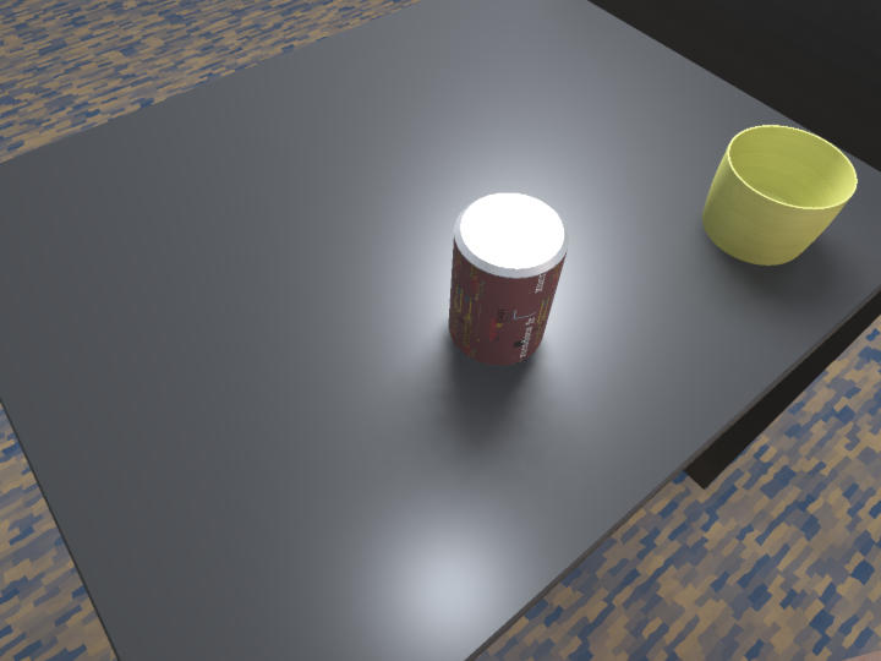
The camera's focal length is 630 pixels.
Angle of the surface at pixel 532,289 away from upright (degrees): 0 degrees
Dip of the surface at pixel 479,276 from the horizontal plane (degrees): 89 degrees
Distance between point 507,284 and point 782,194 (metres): 0.339 meters
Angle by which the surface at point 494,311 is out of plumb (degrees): 0 degrees
